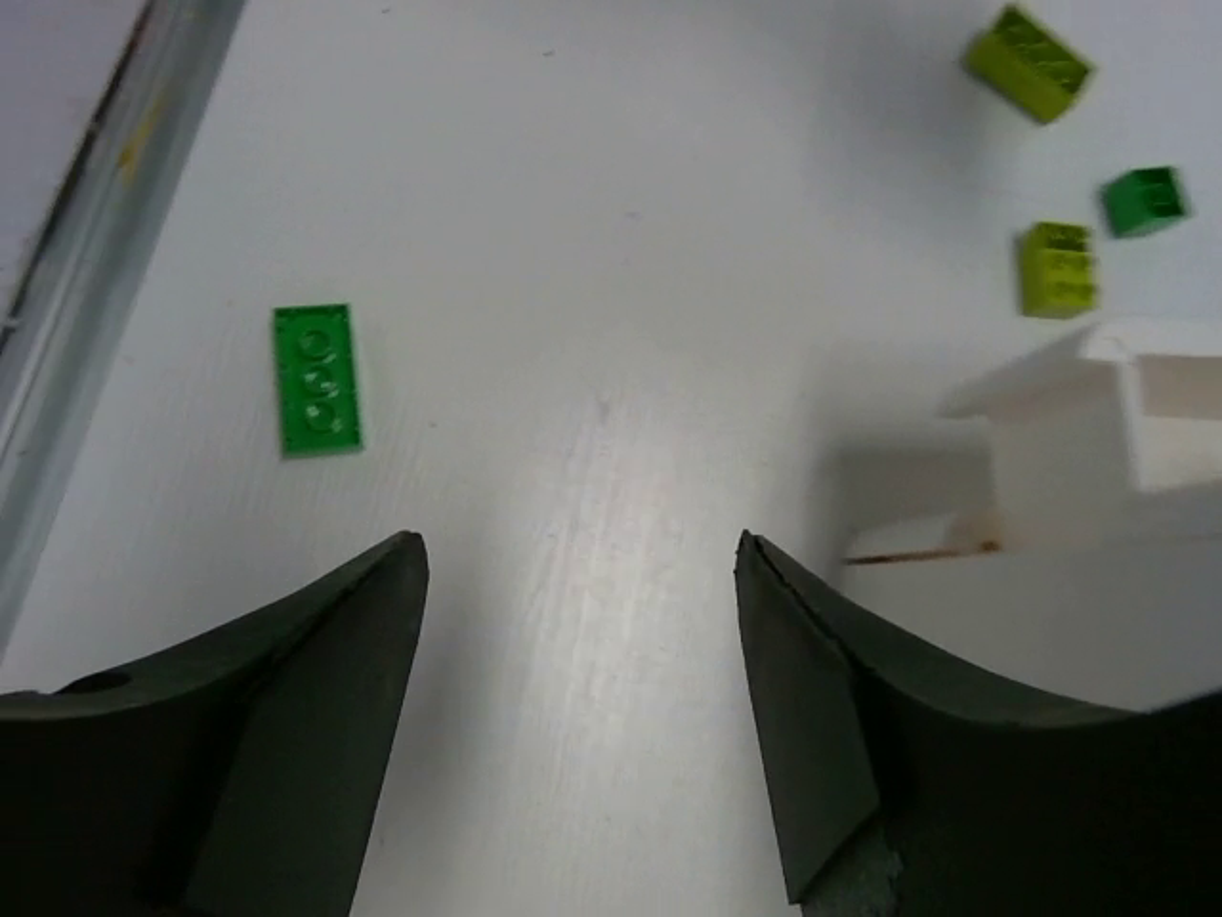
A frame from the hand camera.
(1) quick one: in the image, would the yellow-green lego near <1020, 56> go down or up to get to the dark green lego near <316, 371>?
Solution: Down.
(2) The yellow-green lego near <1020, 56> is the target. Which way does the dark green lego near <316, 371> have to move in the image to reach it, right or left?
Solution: Right.
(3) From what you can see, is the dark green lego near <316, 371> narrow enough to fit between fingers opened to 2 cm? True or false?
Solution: False.
